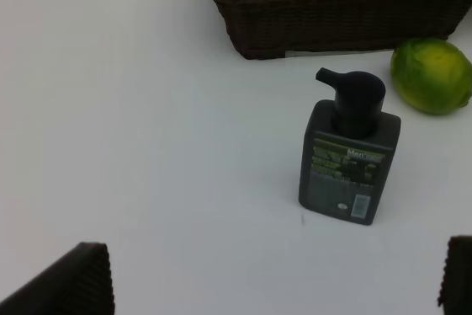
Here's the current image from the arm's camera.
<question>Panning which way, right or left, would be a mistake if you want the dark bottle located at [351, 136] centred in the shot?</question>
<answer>Left.</answer>
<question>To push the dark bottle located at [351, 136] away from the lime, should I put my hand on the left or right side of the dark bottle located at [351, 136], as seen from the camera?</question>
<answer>Right.</answer>
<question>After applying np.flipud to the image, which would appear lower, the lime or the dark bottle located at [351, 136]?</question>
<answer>The lime.</answer>
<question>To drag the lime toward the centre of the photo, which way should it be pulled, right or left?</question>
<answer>Left.</answer>
